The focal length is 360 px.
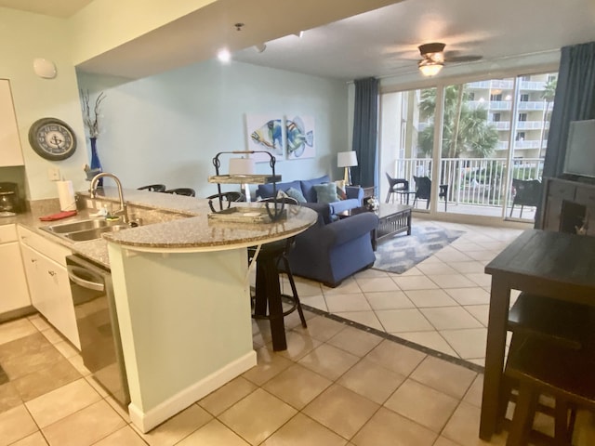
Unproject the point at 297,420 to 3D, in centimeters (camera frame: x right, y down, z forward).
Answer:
(0, 101, 184)

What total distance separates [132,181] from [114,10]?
6.40ft

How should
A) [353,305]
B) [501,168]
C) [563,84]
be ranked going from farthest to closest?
[501,168] > [563,84] > [353,305]

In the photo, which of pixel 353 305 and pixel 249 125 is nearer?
pixel 353 305

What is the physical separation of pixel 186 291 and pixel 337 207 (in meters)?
3.56

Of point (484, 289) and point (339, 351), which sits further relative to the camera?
point (484, 289)

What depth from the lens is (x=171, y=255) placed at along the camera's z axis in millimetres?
1794

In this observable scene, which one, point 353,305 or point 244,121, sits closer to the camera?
point 353,305

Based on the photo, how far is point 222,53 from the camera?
2855 millimetres

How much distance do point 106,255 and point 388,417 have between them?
169 cm

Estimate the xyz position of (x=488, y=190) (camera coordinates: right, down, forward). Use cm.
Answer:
(340, -57, 645)

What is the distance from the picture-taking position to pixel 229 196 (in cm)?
362

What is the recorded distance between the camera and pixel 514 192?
5789 millimetres

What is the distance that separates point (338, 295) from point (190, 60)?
2405mm

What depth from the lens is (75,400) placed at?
6.68 ft

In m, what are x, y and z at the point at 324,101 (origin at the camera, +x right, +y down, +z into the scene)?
(0.50, -2.20, 6.56)

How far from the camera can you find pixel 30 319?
9.85 ft

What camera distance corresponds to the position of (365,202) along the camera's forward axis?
202 inches

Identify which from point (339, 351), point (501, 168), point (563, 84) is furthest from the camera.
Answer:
point (501, 168)

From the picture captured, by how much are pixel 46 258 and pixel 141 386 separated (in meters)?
1.34

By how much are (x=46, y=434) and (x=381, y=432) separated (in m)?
1.66

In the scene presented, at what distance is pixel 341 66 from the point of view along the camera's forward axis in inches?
222

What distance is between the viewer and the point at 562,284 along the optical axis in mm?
1368
